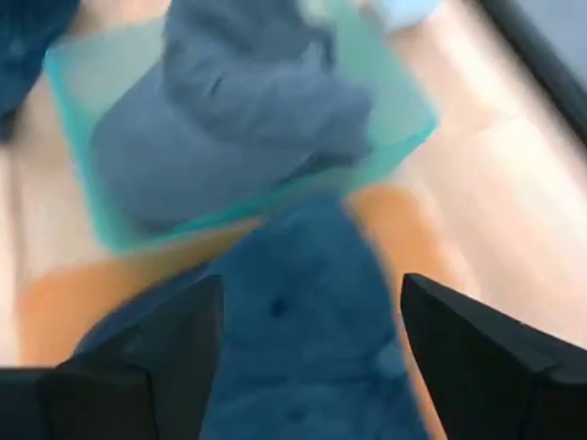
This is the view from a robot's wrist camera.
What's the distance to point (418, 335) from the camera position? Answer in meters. Maybe 0.096 m.
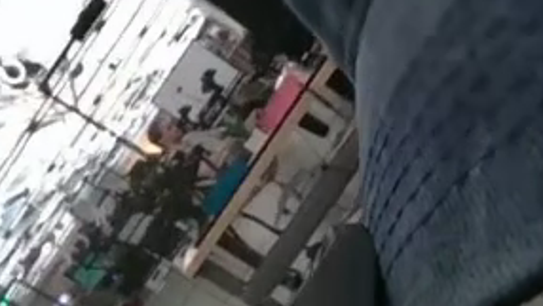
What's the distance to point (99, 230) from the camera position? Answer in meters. Maybe 4.326 m.
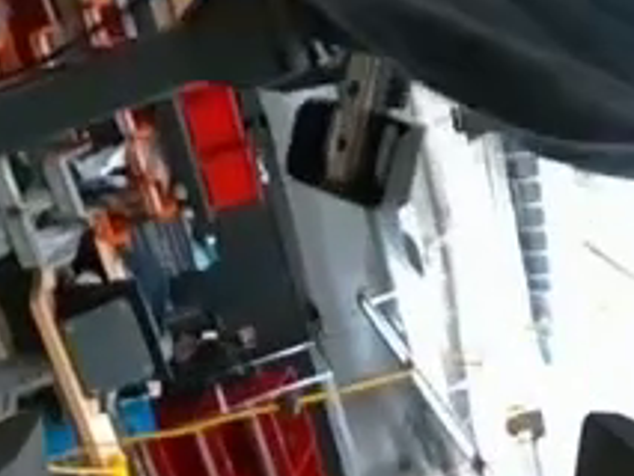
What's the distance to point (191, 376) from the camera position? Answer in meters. Maybe 5.504 m.
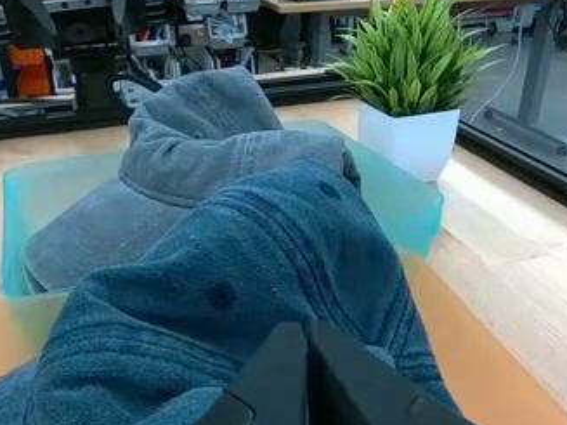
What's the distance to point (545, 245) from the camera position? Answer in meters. Maybe 0.423 m.
